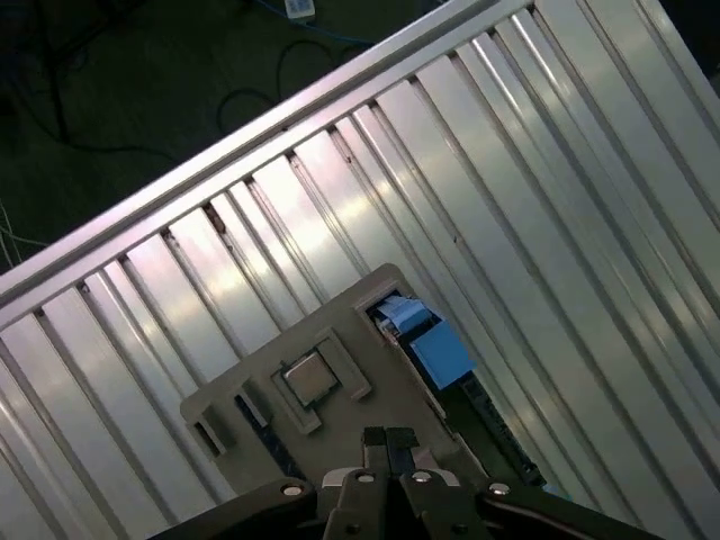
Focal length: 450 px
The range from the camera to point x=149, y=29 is 117.5 centimetres.
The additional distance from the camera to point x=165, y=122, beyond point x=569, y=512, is 107.9 centimetres.
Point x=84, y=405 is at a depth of 35.5 centimetres.
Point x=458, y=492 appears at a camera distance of 10.7 centimetres.
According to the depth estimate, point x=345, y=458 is 35.2 centimetres from the camera.
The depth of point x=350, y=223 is 36.5 centimetres.
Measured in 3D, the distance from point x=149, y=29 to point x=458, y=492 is 140.9 centimetres.
